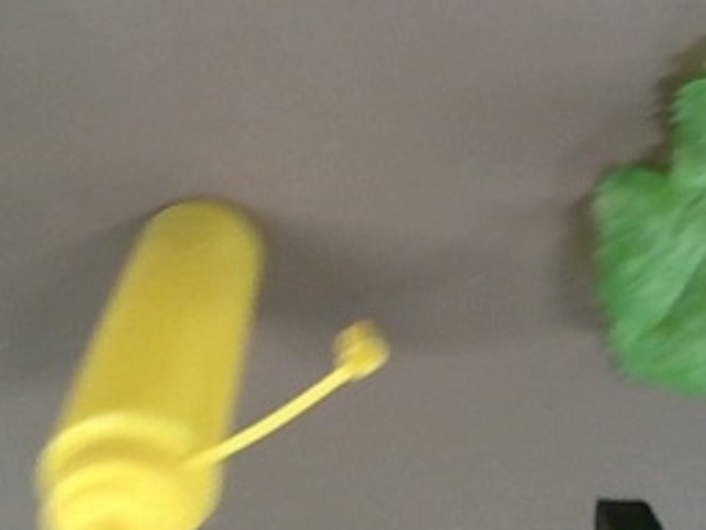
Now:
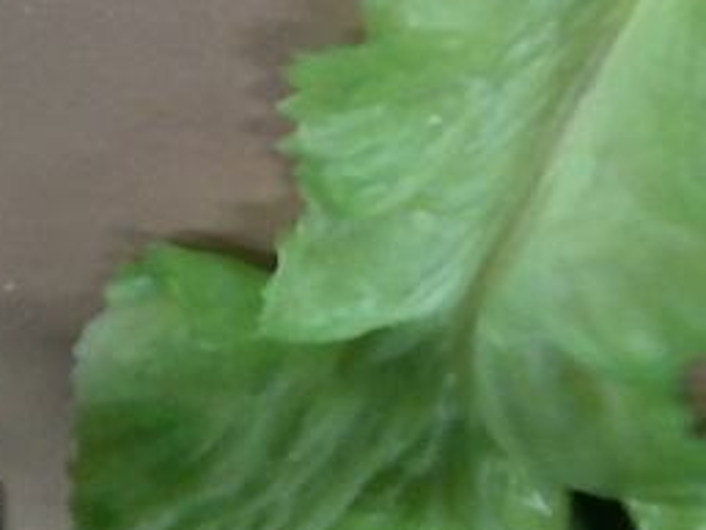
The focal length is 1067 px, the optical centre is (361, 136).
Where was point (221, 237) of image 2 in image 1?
[640, 160]
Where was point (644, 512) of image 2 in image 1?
out of view
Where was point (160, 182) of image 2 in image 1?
[619, 143]
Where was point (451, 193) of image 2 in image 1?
out of view
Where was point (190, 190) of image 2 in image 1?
[630, 144]
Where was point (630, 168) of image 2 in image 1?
out of view
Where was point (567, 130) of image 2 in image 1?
out of view
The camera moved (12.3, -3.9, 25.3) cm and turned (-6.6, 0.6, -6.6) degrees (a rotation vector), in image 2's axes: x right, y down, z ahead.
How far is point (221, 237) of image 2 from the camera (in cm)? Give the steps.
In image 1: (640, 160)
Lens distortion: small
With the camera's turn undone = (640, 160) rotated by (6.6, -0.6, 6.6) degrees = (631, 69)
Shift in x = 631 - 221 = 410 px
Pixels from centre = 631 - 361 = 270 px
Depth = (focal length * move right - pixels from centre * move ahead) / shift = (1067 * 12.3 - 270 * 25.3) / 410 = (13124.1 - 6831) / 410 = 6293.1 / 410 = 15.3 cm
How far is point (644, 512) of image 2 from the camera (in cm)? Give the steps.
In image 1: out of view, so can't triangulate
Depth ~ 15.6 cm
